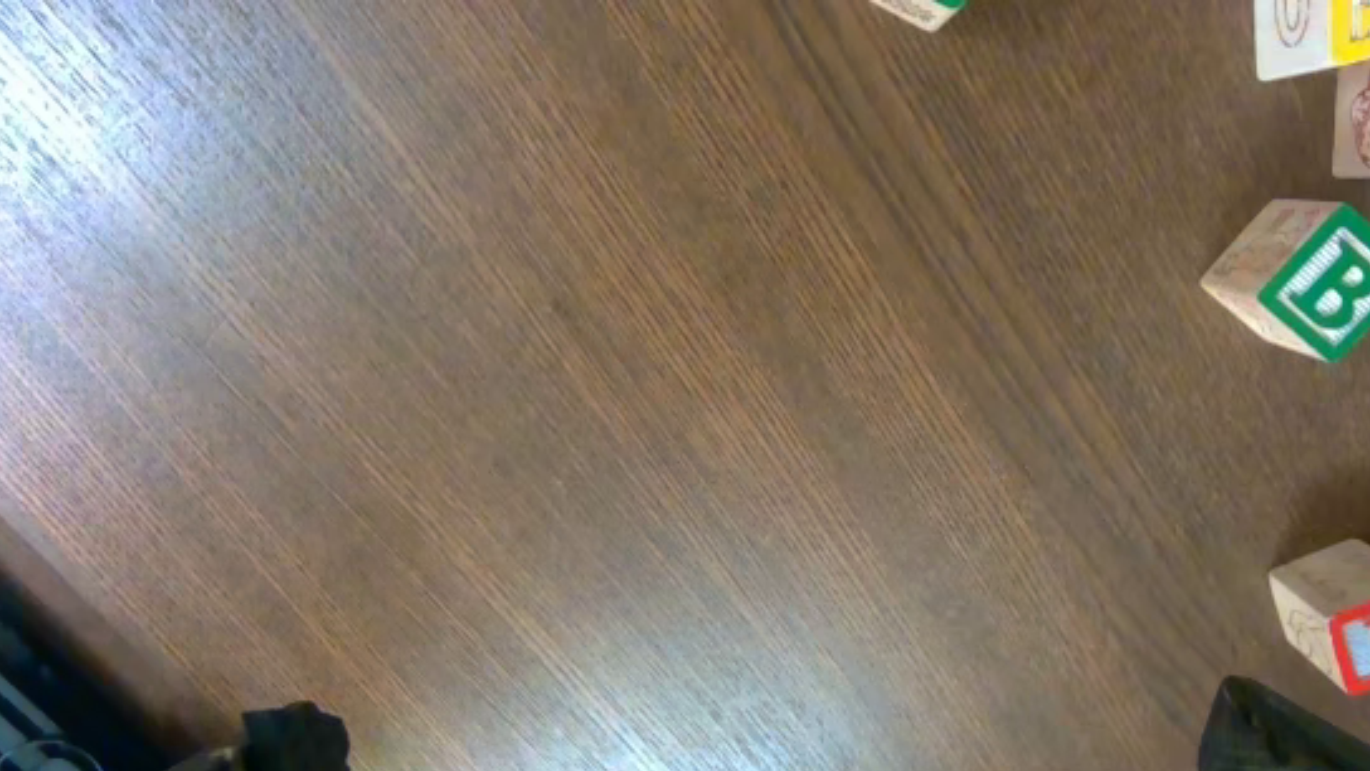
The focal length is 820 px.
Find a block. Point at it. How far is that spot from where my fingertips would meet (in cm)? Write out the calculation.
Where the fingertips would meet: pixel (741, 745), depth ≈ 9.5 cm
Block: pixel (1310, 278), depth ≈ 21.0 cm
Forward = object depth − fingertip depth = 21.0 − 9.5 = 11.5 cm
Right of the fingertips ≈ 14.6 cm
Down from the fingertips ≈ -8.0 cm
Distance = √(forward² + right² + down²) = √(11.5² + 14.6² + (-8.0)²) = 20.2 cm
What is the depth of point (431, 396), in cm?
26.0
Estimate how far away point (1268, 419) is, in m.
0.253
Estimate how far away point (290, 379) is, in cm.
26.0
